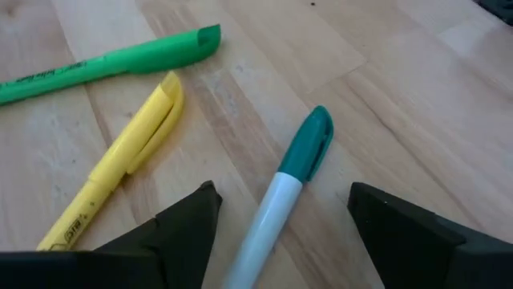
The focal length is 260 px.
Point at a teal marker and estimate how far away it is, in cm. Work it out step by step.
Location: (284, 197)
Opposite edges: (265, 193), (292, 207)
Apparent span = √((292 - 265)² + (207 - 193)²) = 30 px
Actual span ≈ 1.2 cm
Depth = focal length × actual span / apparent span = 260 × 1.2 / 30 = 10.4 cm
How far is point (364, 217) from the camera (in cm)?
9.5
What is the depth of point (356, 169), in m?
0.118
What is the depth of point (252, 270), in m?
0.096
